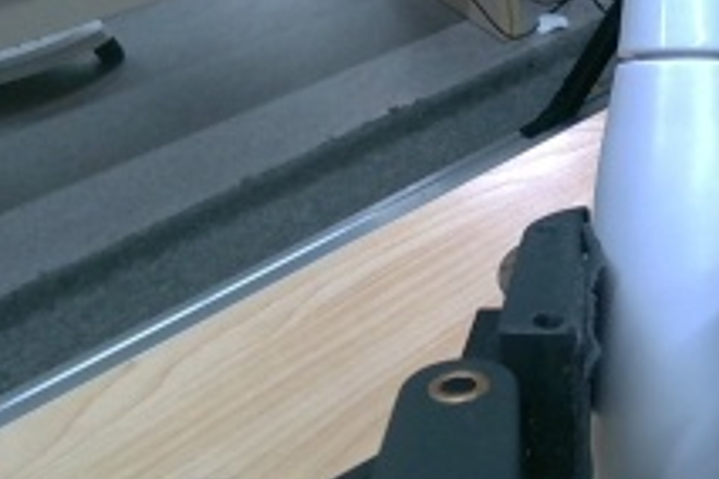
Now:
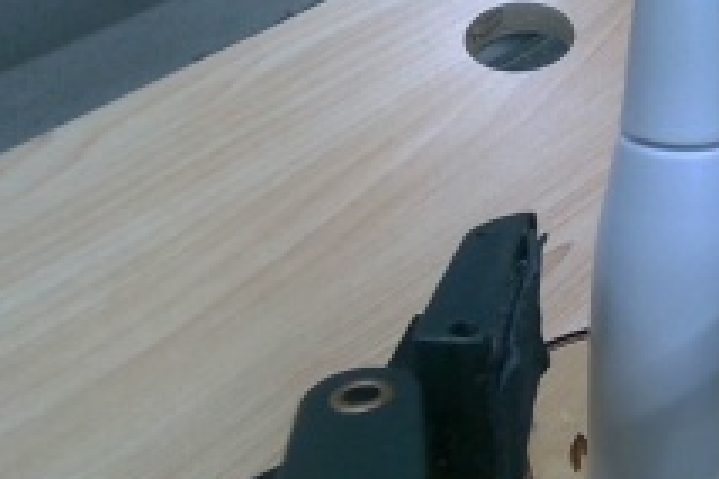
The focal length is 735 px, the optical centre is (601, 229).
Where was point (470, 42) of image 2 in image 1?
[503, 275]
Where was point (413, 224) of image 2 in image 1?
hidden
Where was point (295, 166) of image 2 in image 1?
[344, 403]
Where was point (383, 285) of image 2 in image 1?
out of view
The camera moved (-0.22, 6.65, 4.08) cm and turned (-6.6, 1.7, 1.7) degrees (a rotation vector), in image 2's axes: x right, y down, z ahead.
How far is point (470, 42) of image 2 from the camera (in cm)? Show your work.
Match in image 1: (503, 275)
Lens distortion: small
With the camera's turn undone = (503, 275) rotated by (6.6, -1.7, -1.7) degrees = (481, 193)
Shift in y = 193 − 42 = 151 px
Pixels from centre = 193 − 229 = -36 px
Depth = (focal length × move down − pixels from centre × move ahead) ÷ shift = (735 × 6.65 − (-36) × 4.08) ÷ 151 = (4887.75 − (-146.88)) ÷ 151 = 5034.63 ÷ 151 = 33.3 cm
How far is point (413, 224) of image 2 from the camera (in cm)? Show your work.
Match in image 1: hidden, so can't triangulate
Depth by eye ≈ 26.5 cm
